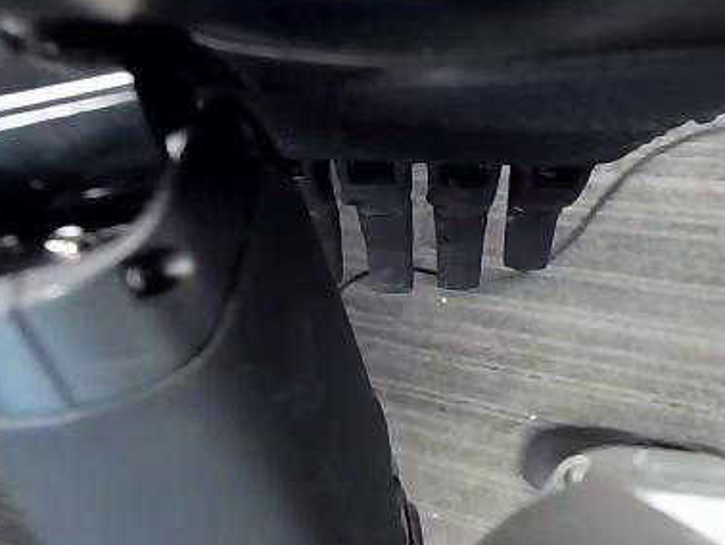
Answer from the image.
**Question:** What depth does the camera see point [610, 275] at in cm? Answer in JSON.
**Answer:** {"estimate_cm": 61.4}

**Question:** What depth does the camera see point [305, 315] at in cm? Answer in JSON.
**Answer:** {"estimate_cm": 6.9}

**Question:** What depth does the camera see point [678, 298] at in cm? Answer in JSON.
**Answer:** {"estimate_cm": 57.4}

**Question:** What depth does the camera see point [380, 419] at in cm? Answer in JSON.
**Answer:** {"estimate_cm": 8.9}

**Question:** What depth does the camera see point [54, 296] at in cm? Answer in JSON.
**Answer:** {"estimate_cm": 5.1}

